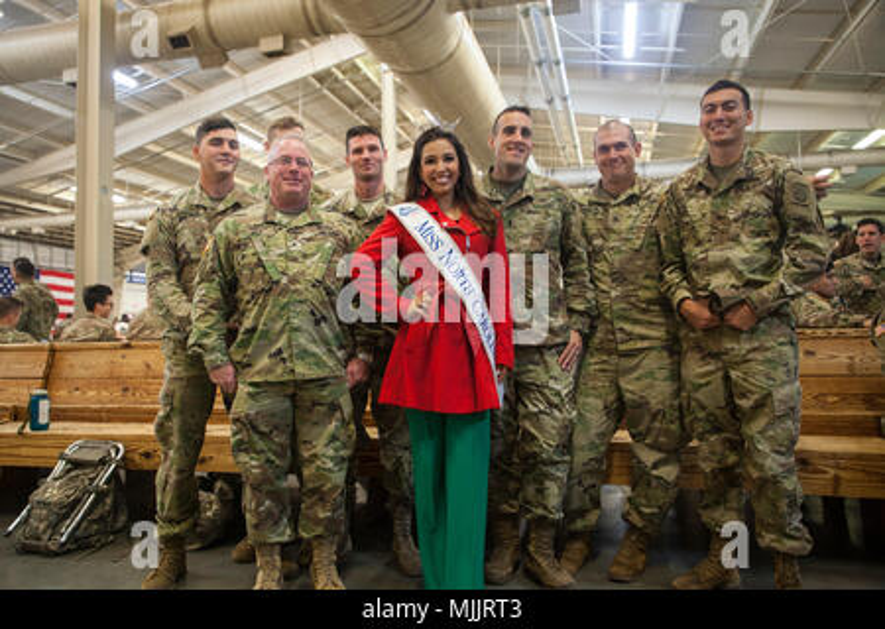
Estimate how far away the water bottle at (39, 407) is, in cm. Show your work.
Opposite edges: (39, 389), (39, 431)
Real size ≈ 23.5 cm
Size in pixels = 431 − 389 = 42 px
Focal length ≈ 560 px
Distance from the camera = focal length × real size / size in pixels = 560 × 23.5 / 42 = 313.3 cm
